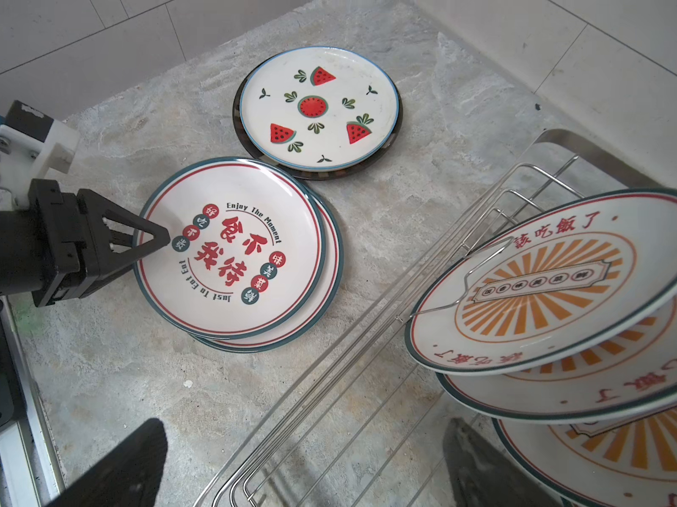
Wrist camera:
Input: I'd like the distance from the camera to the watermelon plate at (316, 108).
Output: Somewhere near 399 millimeters.
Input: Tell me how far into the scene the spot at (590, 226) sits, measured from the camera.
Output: Looks like 241 millimeters.
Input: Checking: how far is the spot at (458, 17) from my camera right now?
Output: The camera is 533 millimeters from the spot at (458, 17).
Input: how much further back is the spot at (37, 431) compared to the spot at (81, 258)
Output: The spot at (37, 431) sits 37 millimeters further back.
